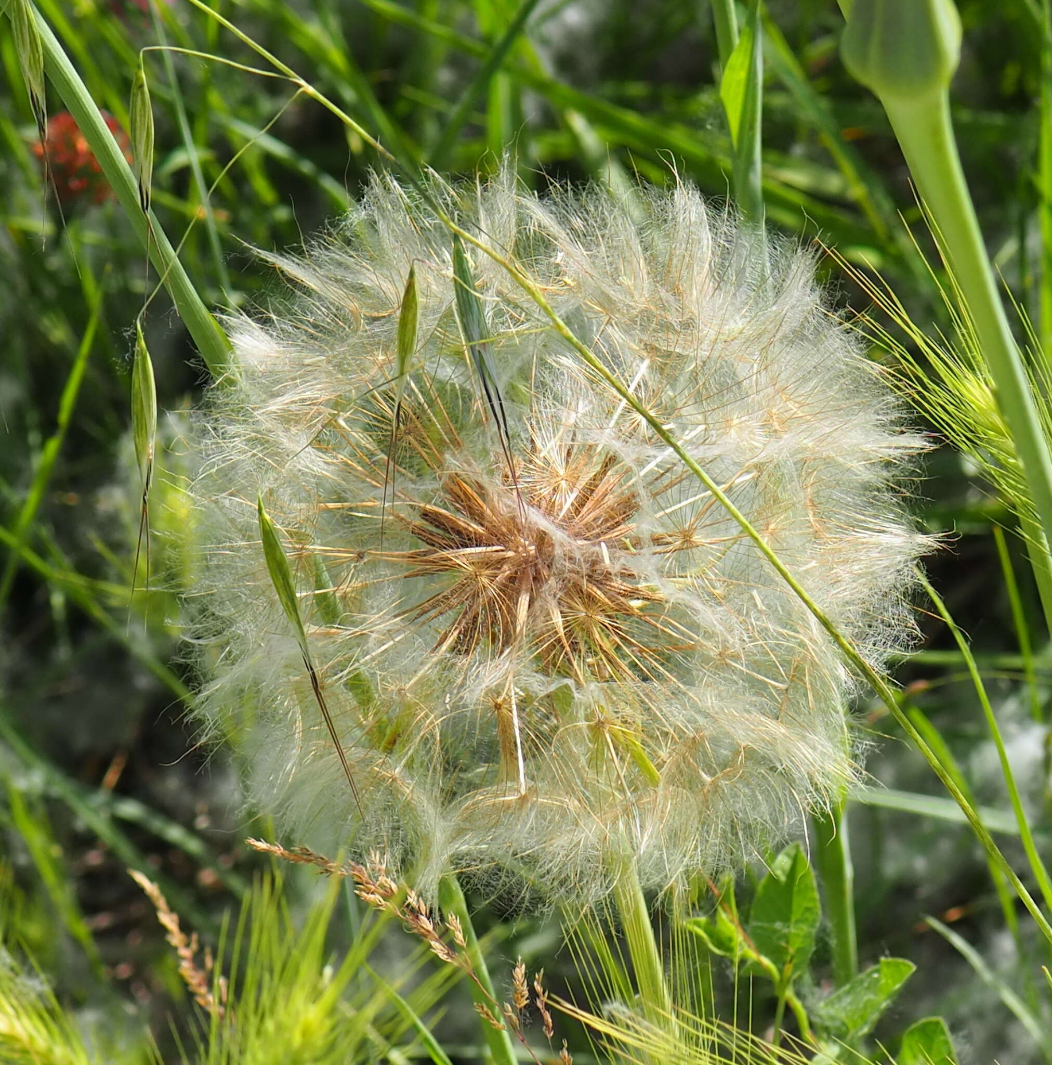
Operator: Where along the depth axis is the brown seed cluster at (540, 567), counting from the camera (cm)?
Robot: 22.3
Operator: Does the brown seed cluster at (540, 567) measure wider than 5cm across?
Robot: no
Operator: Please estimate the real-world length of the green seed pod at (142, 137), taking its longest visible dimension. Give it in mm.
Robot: 16
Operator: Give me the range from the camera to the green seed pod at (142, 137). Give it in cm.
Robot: 18.8
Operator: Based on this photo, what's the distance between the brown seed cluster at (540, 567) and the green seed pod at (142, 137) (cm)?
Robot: 7.5
